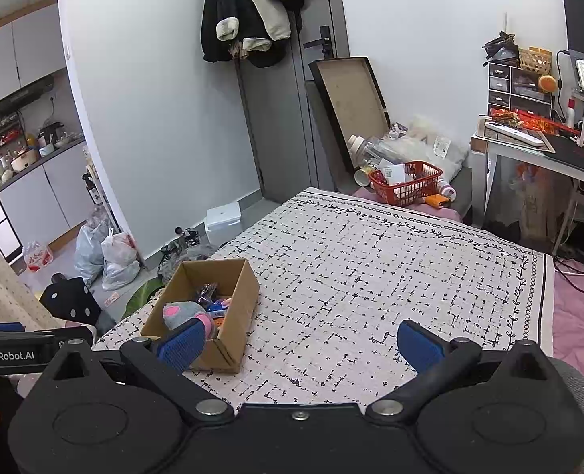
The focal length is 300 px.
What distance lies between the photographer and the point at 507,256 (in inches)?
21.20

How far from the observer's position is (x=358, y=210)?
789mm

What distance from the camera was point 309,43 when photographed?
1.17 metres

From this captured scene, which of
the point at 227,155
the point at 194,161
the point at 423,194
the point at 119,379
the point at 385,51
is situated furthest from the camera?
the point at 227,155

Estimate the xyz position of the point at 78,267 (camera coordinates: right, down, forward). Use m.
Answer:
(-1.286, 0.170, 1.462)

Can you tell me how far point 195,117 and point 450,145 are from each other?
1292 millimetres

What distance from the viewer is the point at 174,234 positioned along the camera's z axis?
1633 mm

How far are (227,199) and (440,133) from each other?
1.29 m

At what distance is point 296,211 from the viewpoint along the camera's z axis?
0.85 metres

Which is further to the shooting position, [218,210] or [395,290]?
[218,210]

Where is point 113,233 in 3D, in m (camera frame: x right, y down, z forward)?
(-0.993, -0.029, 1.452)

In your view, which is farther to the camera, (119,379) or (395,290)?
(395,290)

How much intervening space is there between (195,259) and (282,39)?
1.15 meters

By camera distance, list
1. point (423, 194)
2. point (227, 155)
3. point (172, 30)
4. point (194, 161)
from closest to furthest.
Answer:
1. point (423, 194)
2. point (172, 30)
3. point (194, 161)
4. point (227, 155)

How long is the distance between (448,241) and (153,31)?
1.59 meters

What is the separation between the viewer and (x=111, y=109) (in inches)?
45.74

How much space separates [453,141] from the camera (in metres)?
1.01

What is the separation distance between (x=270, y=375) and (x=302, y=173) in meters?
1.40

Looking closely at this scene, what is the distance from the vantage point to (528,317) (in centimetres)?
40.8

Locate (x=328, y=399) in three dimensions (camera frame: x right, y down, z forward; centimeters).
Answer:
(5.1, 23.3, 38.3)

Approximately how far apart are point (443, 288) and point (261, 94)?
4.903ft

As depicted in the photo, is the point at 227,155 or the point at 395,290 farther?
the point at 227,155

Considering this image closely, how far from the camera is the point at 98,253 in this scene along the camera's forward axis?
147.3 cm
